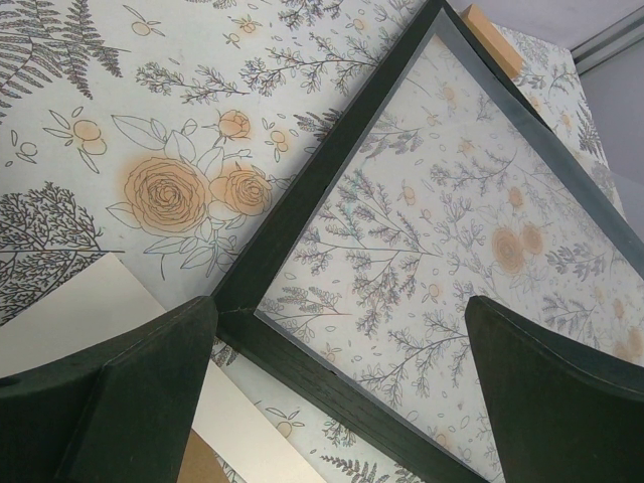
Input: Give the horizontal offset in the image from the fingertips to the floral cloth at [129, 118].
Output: Roughly 4.1 inches left for the floral cloth at [129, 118].
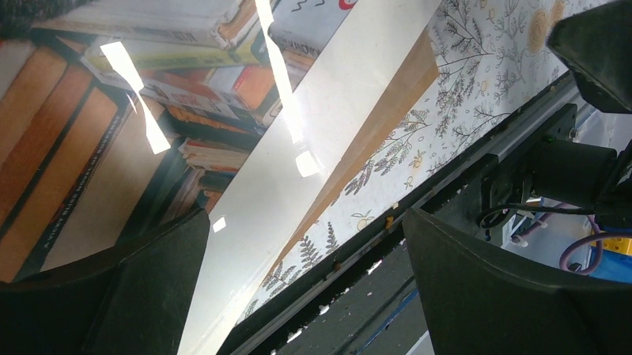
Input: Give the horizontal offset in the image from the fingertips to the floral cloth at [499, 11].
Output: Roughly 5.9 inches right for the floral cloth.
